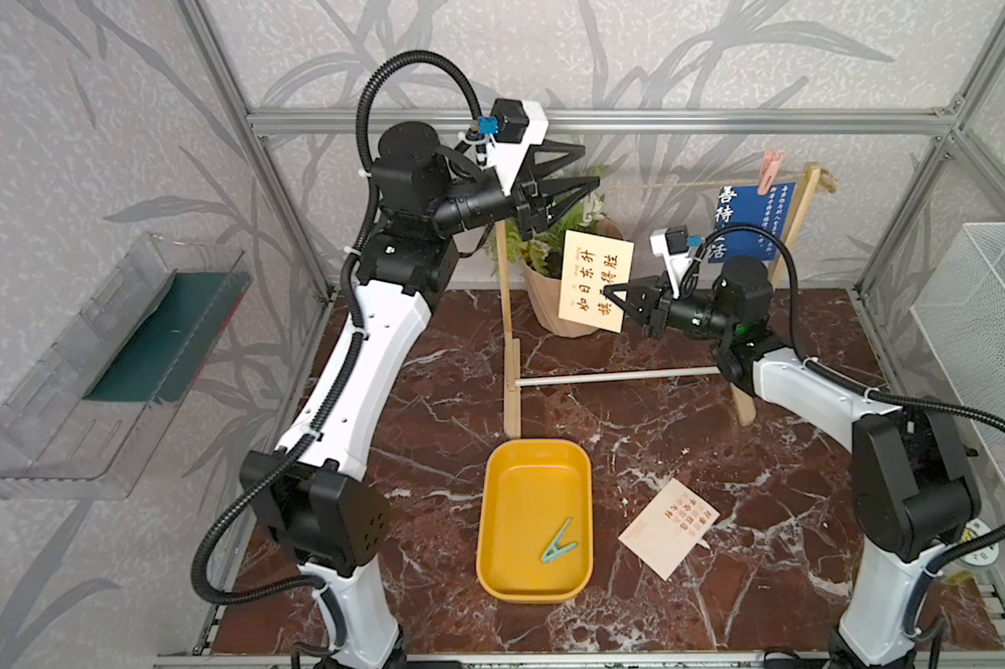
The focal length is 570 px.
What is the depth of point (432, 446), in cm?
99.0
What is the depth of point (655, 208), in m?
1.133
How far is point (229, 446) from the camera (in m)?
0.941
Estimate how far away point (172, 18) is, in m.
0.807
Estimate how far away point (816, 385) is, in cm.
61.2
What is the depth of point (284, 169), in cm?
103.9
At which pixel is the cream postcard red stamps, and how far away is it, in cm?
(676, 520), 89.8 cm
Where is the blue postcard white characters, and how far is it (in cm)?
(767, 203), 77.6 cm
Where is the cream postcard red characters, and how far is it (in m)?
(592, 263), 0.816 m
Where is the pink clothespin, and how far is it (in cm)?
(771, 166), 71.0 cm
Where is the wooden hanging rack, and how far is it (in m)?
(815, 180), 0.734 m
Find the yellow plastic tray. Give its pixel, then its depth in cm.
(529, 490), 92.1 cm
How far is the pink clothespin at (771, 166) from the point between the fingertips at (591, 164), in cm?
24.2
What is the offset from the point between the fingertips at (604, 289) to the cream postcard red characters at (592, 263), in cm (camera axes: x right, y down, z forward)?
-1.7, -3.6, -0.9
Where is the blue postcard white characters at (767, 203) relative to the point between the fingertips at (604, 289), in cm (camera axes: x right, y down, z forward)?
21.9, -11.3, -4.9
